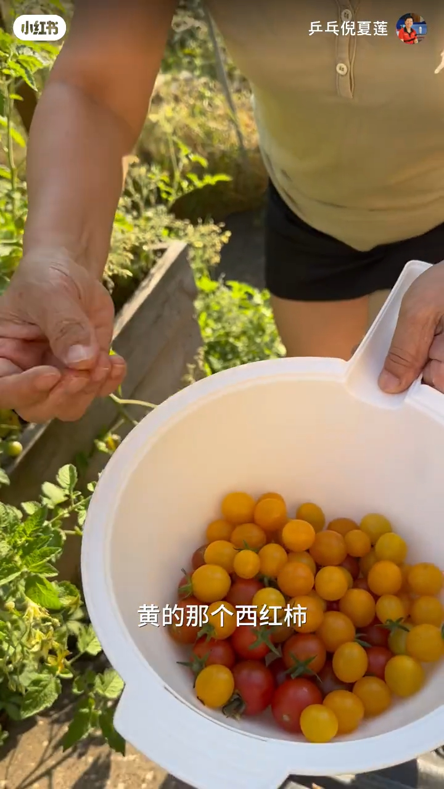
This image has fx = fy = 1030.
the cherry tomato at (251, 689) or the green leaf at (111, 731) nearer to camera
The cherry tomato.
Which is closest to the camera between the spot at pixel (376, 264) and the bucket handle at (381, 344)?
The bucket handle at (381, 344).
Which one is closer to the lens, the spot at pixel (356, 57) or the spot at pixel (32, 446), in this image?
The spot at pixel (356, 57).
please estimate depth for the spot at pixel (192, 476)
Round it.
57 centimeters.
